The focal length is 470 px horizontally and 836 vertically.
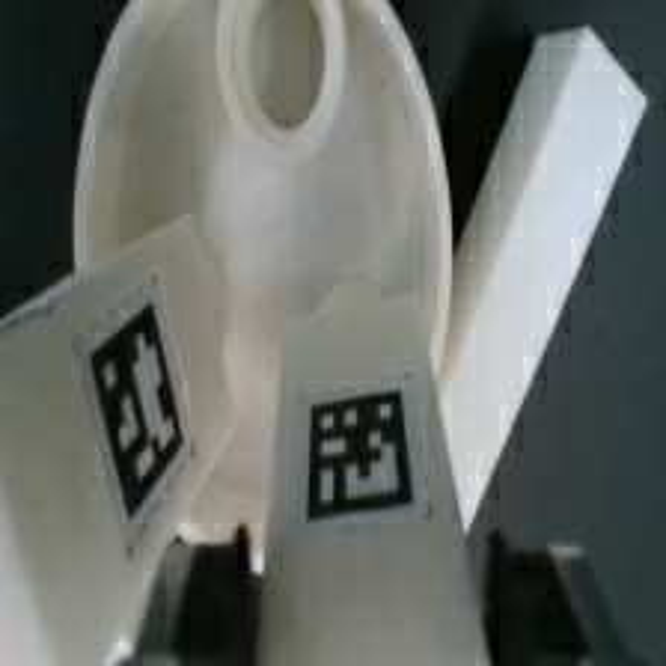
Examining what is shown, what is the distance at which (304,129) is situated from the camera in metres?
0.125

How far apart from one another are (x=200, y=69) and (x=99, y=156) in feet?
0.100

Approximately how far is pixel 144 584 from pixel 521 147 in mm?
113

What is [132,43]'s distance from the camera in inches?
4.63

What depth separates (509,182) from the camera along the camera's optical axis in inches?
5.14

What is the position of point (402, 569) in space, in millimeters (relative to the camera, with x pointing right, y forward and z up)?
(11, 78, -23)

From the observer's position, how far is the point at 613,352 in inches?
6.43

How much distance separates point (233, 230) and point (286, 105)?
2.7cm

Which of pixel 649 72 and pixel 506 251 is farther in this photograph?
pixel 649 72

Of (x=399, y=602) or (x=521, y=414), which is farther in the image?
(x=521, y=414)

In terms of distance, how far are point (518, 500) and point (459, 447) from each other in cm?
5.1

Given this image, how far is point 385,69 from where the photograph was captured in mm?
136

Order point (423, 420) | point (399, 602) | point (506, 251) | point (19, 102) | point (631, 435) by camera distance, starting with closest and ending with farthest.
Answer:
point (399, 602) < point (423, 420) < point (506, 251) < point (19, 102) < point (631, 435)

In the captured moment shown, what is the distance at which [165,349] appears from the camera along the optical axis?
0.351 ft

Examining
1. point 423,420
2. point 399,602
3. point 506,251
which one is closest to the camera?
point 399,602

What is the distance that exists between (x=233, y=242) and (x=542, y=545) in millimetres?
126

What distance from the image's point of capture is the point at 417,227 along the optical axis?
14.0 cm

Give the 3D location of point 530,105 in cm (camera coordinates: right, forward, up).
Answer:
(5.4, 13.3, 3.5)

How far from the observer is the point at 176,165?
5.49 inches

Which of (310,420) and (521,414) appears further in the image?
(521,414)

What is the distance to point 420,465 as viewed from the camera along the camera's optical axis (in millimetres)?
90

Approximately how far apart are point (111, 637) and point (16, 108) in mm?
111

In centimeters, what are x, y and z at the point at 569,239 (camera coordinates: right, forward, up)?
(6.1, 12.5, 1.3)
